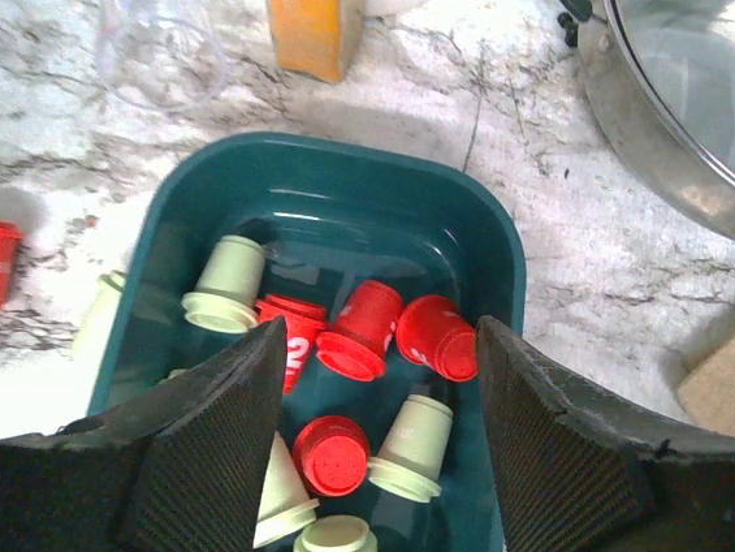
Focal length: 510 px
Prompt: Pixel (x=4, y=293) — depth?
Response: around 259mm

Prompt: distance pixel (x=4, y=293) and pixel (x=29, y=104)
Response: around 113mm

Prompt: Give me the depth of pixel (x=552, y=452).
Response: around 78mm

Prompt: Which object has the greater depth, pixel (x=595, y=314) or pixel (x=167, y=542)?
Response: pixel (x=595, y=314)

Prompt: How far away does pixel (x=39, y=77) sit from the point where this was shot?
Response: around 301mm

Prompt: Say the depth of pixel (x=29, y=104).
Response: around 296mm

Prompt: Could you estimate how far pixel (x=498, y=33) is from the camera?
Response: around 327mm

